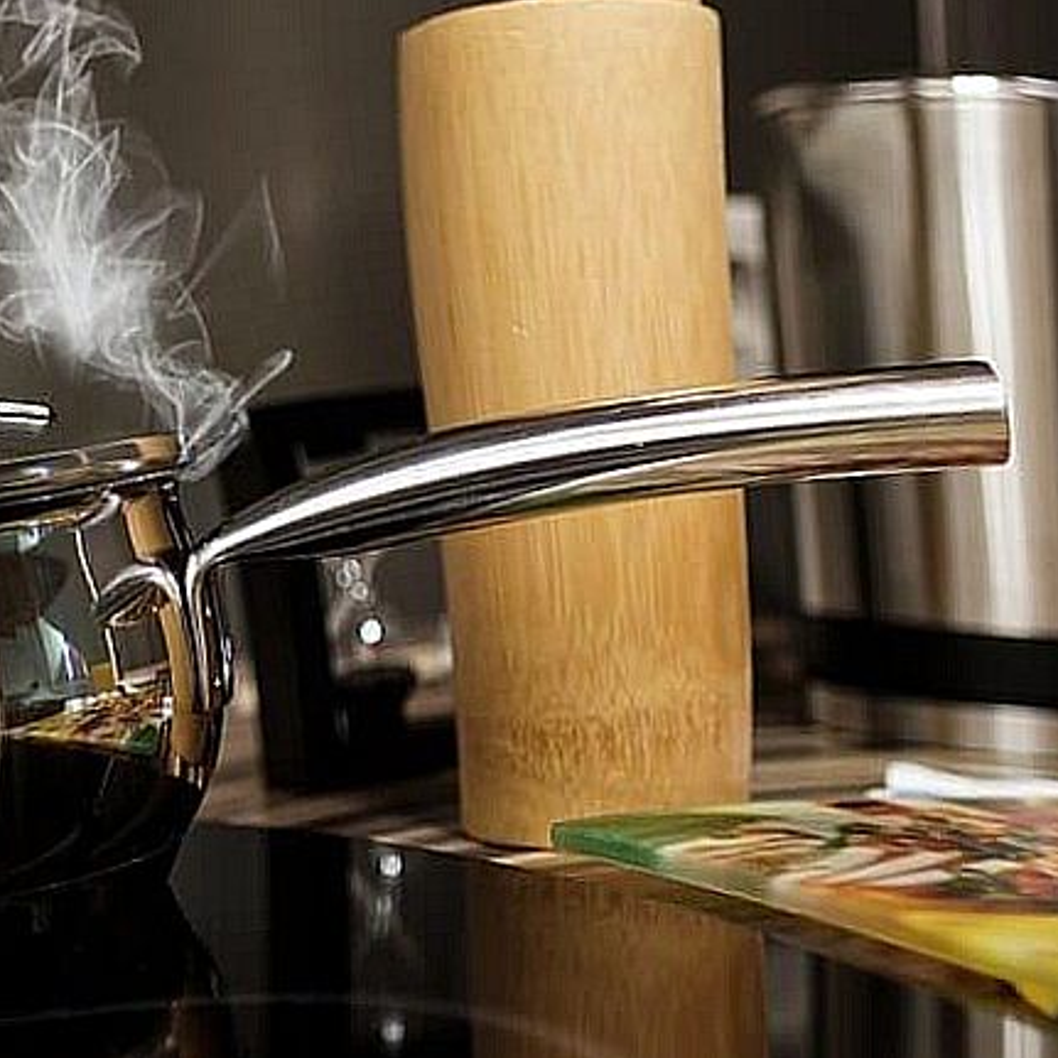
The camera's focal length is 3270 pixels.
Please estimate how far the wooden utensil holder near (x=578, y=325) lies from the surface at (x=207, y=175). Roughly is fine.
~194 mm
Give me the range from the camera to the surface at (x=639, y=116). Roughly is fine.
~751 mm
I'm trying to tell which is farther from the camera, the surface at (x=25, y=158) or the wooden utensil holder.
the surface at (x=25, y=158)
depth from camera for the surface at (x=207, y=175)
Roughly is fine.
~924 mm
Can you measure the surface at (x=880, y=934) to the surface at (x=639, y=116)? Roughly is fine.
~206 mm
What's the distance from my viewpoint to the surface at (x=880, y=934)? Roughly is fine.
~640 mm
